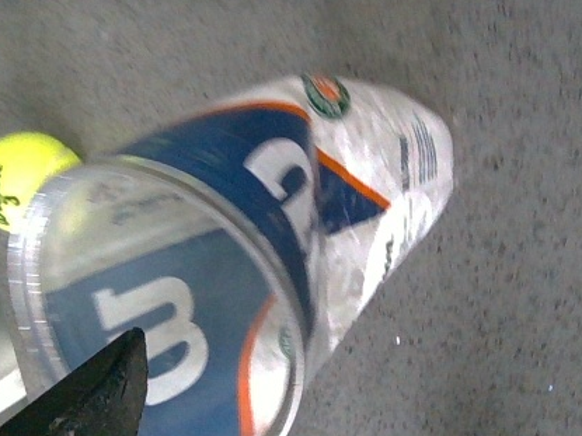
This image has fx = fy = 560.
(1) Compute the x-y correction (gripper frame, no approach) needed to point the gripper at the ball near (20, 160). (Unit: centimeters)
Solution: 19.9 to the left, 6.7 down
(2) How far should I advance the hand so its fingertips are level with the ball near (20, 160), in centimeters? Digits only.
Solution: 25.5
